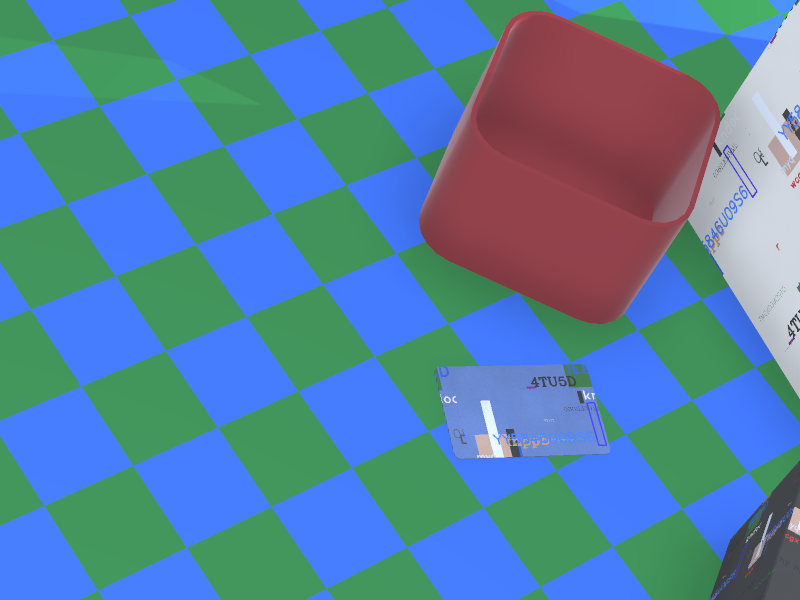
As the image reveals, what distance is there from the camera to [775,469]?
111.6 centimetres

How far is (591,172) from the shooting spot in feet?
3.913

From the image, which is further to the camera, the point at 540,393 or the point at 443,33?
the point at 443,33

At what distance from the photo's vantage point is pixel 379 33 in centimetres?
121.0

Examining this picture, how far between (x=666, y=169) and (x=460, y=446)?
0.217 meters

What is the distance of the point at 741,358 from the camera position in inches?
45.37

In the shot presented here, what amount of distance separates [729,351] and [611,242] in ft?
0.379

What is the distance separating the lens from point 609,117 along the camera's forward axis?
3.839ft

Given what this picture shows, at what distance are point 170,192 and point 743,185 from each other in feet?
1.008

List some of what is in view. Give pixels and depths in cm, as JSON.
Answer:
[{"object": "card", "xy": [521, 411], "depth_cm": 108.9}]

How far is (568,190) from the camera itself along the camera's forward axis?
1.063 meters

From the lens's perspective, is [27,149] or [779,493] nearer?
[779,493]

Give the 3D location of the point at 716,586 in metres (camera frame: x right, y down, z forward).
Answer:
(0.157, 0.142, 1.057)

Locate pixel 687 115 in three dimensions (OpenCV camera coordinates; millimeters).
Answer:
(155, -99, 1147)

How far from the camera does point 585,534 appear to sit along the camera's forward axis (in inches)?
41.68

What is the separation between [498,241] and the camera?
1.108 meters

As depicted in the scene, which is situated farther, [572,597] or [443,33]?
[443,33]

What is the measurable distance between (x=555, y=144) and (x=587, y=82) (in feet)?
0.174
